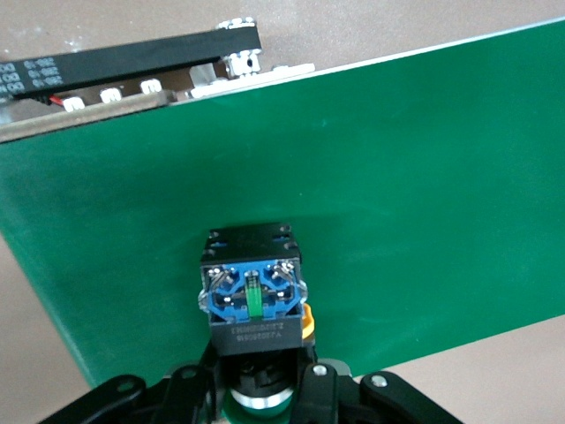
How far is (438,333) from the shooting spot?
176 mm

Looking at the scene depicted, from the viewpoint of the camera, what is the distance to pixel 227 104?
0.126 meters

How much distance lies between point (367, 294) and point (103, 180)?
4.89 inches

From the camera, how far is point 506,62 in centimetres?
13.7

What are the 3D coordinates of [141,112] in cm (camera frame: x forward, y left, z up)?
(12.3, 5.2, 3.7)

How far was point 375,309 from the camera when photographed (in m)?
0.166

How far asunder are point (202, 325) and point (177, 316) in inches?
0.48

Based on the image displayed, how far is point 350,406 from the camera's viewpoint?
0.106 metres

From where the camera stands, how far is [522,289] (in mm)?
176

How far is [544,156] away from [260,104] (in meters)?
0.130

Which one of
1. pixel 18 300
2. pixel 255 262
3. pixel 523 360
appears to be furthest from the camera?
pixel 523 360

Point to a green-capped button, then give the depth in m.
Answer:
[252, 305], 0.119 m

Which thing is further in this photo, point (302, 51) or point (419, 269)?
point (302, 51)

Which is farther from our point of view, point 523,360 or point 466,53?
point 523,360

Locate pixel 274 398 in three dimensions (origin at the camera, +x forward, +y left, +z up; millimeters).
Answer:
(129, 4, -69)

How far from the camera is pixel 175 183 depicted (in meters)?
0.133

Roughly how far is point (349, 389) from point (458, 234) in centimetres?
9.0

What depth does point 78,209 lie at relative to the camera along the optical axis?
13.2 centimetres
